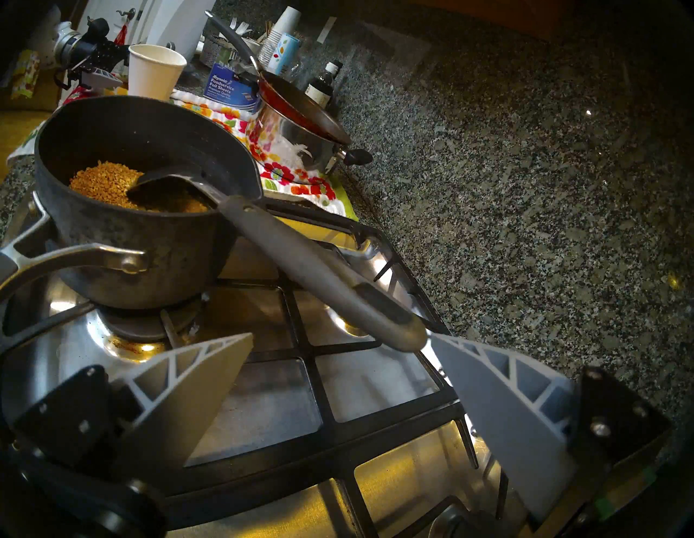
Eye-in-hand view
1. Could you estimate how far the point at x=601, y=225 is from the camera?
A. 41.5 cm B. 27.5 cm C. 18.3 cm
B. 27.5 cm
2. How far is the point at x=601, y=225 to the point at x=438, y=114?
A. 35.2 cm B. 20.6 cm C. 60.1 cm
A. 35.2 cm
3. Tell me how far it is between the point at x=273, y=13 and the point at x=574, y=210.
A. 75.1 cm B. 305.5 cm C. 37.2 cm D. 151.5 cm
D. 151.5 cm
